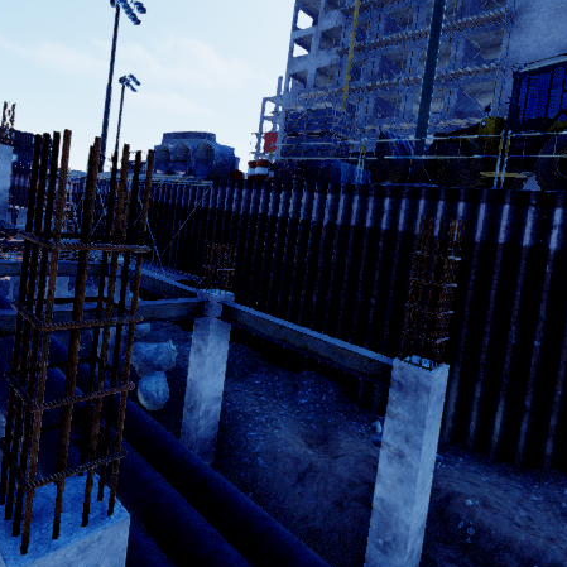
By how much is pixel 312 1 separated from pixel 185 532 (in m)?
52.1

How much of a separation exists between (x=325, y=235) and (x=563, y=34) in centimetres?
2880

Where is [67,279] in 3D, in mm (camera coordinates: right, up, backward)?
(-8621, 246, -16334)

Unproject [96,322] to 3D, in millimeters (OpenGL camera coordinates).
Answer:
(-978, -192, -2166)

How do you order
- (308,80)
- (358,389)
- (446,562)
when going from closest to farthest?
(446,562), (358,389), (308,80)

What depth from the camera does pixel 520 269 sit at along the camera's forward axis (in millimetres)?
8855

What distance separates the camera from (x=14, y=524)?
229 cm

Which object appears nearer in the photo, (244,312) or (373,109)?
(244,312)

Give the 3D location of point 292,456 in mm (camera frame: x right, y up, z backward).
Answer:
(211, -3870, -9715)

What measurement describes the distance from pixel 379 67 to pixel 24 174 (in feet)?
134

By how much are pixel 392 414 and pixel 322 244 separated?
23.1 ft

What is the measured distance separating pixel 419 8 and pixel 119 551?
4301 centimetres

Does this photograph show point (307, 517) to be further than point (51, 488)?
Yes

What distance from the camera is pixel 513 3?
94.6ft

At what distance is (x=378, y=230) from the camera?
11.3 meters

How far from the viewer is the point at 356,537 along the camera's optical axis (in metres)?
7.89

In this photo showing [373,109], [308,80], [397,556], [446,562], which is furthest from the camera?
[308,80]

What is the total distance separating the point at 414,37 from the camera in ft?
110

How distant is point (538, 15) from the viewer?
2782 cm

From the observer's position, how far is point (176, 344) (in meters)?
16.3

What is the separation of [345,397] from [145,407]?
18.6ft

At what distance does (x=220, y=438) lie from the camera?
10715 mm

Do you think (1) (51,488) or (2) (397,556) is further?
(2) (397,556)
